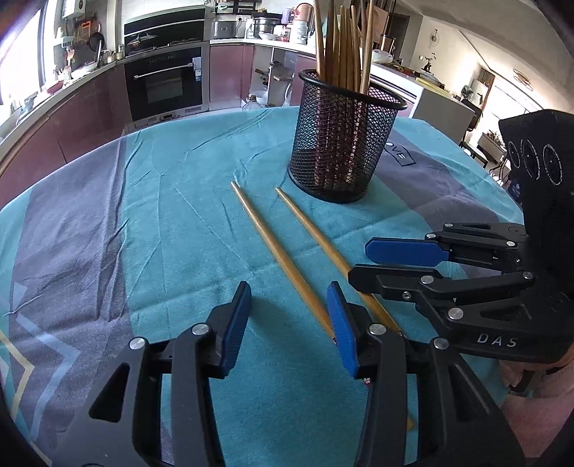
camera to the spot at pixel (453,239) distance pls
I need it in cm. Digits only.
12
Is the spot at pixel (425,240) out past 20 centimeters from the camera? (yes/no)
no
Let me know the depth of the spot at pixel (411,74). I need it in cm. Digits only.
84
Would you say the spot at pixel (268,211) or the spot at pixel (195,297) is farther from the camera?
spot at pixel (268,211)
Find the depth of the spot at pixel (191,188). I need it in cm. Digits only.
17
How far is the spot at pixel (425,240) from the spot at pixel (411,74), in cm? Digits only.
126
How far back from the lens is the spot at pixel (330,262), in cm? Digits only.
15
